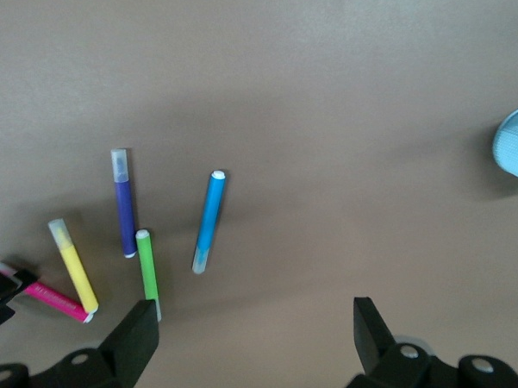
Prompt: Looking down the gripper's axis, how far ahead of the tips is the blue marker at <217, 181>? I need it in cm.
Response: Around 21.5 centimeters to go.

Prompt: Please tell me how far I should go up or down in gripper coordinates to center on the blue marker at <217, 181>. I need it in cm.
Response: It's 3.6 centimeters up in the gripper's frame.

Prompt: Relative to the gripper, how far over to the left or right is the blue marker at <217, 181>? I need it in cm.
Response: 5.4 centimeters to the left, roughly.

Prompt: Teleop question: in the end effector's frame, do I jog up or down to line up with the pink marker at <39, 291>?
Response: Shift down.

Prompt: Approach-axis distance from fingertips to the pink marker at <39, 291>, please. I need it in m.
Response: Still 0.245 meters.

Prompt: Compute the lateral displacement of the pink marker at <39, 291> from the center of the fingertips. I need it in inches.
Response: Approximately 11.3 inches to the left.

